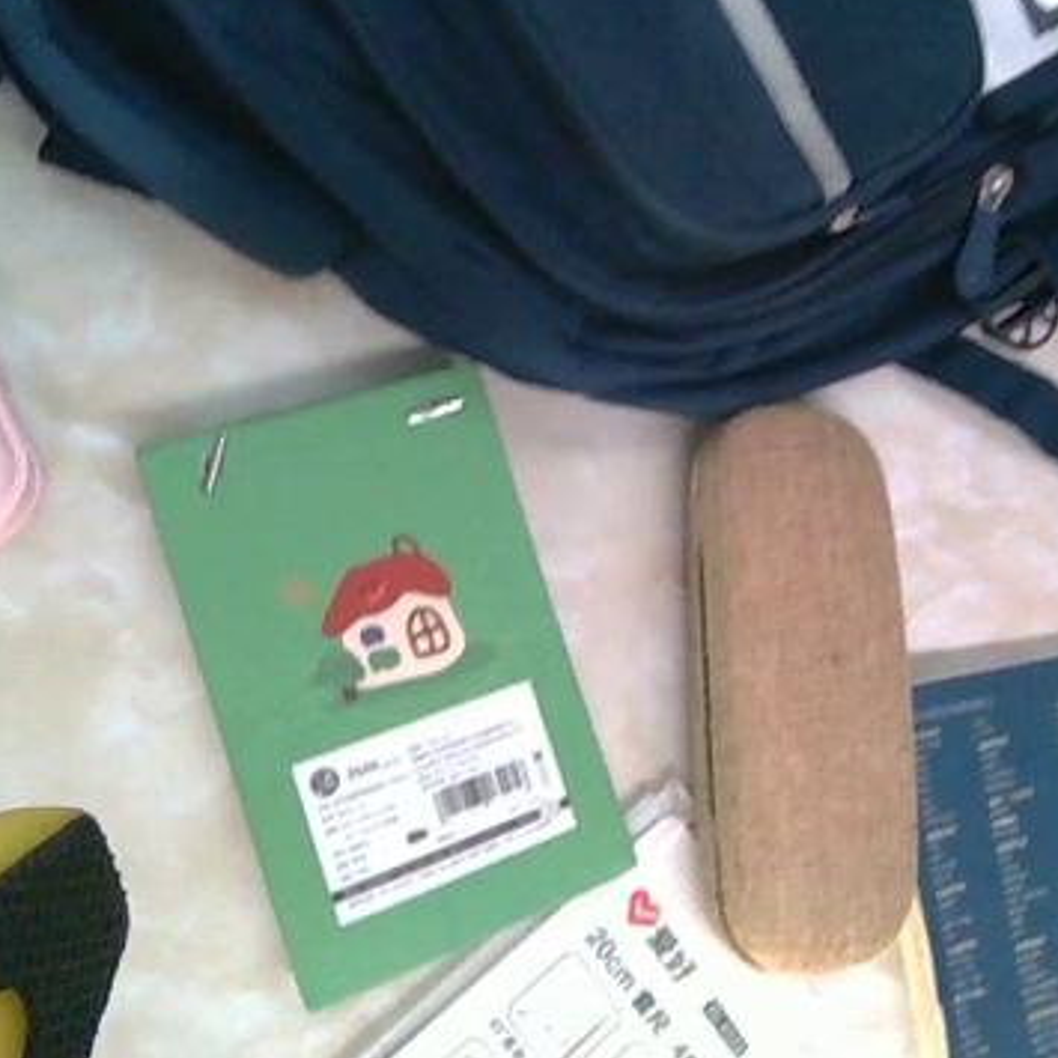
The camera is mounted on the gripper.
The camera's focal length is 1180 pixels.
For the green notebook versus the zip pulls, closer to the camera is the green notebook.
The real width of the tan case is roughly six centimetres.
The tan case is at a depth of thirty-two centimetres.
